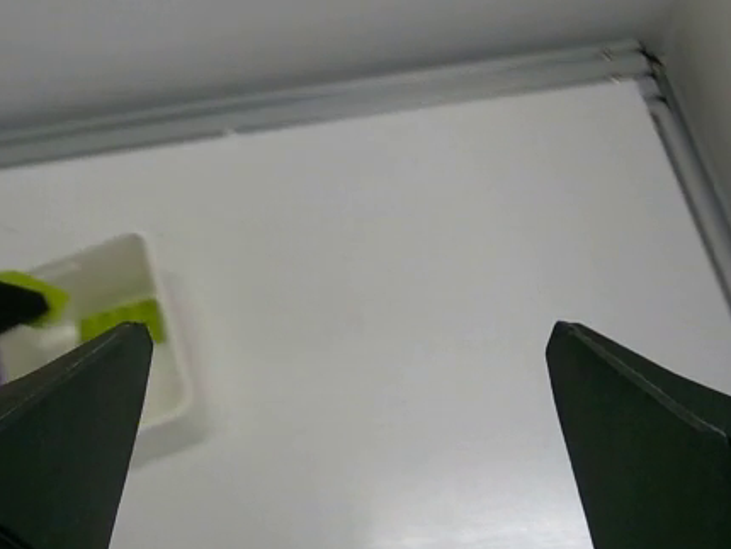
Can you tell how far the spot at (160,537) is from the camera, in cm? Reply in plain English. Relative to the camera, the spot at (160,537) sits at a depth of 46.8cm.
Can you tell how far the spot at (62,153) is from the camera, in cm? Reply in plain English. Relative to the camera, the spot at (62,153) sits at a depth of 60.8cm.
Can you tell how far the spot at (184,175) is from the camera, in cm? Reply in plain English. Relative to the camera, the spot at (184,175) sits at a depth of 59.0cm.
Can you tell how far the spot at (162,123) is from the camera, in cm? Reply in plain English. Relative to the camera, the spot at (162,123) sits at a depth of 61.7cm.
